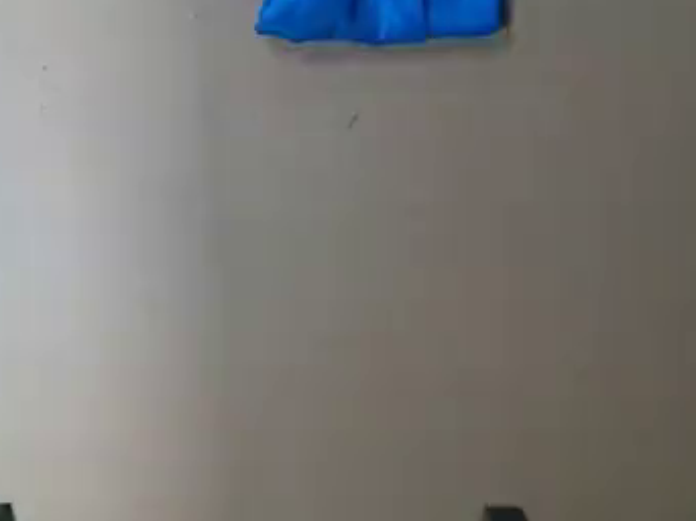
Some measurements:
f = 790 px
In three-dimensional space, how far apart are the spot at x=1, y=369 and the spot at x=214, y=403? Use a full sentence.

The segment joining the spot at x=1, y=369 and the spot at x=214, y=403 has a length of 17.2 cm.

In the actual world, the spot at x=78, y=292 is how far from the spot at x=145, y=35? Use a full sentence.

In the real scene, the spot at x=78, y=292 and the spot at x=145, y=35 are separated by 20.1 cm, point to point.

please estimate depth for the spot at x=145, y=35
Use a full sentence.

The camera sees the spot at x=145, y=35 at a depth of 54.7 cm.

